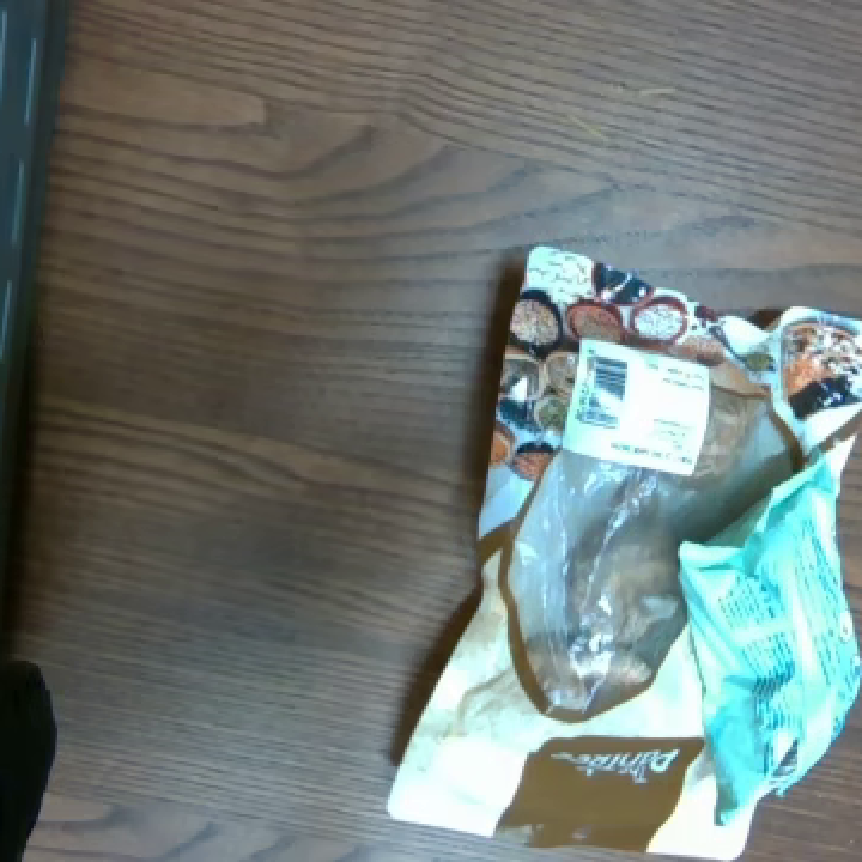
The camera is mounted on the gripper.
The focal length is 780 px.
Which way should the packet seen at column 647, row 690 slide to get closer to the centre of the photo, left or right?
left

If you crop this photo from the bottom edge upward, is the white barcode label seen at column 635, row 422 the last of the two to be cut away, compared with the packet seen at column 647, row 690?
yes

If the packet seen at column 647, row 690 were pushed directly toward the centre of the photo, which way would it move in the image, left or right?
left

